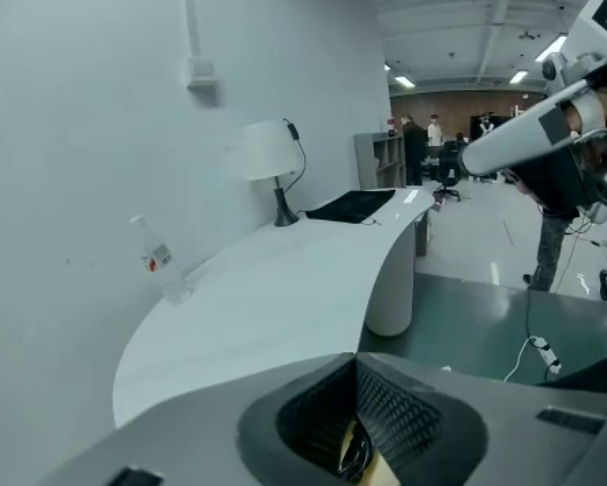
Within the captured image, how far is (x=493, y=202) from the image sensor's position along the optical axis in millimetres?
2542

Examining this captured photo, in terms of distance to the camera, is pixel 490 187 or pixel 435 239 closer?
pixel 435 239

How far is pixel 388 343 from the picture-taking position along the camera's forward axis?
98.7 centimetres

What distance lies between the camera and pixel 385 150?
153.0 centimetres

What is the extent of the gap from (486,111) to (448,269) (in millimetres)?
4782

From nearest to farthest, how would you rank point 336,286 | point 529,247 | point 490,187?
1. point 336,286
2. point 529,247
3. point 490,187

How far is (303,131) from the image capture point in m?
0.954

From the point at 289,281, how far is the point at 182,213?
16.08 inches

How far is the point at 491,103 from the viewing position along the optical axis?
3.090 meters

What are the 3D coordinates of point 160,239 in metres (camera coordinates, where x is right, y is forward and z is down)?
(-0.338, 0.460, -0.011)

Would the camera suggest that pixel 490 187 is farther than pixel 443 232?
Yes

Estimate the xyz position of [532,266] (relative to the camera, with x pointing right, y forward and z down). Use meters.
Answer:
(2.229, 1.245, 0.206)

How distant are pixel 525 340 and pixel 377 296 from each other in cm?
90.0

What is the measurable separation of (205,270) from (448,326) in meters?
1.214

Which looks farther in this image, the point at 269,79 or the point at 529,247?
the point at 529,247

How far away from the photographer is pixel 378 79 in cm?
153.3

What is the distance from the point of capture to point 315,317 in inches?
13.71

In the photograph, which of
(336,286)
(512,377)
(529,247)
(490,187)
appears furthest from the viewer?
(490,187)

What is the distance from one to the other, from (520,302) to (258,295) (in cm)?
151.9

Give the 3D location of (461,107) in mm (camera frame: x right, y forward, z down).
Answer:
(3507, 3468, -3349)

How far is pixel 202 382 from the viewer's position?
0.284m

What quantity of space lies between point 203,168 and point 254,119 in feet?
0.937

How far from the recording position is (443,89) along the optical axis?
11.207 feet
